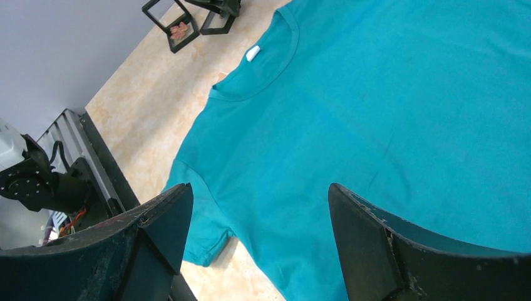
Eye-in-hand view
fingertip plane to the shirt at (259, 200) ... 9.2 cm.
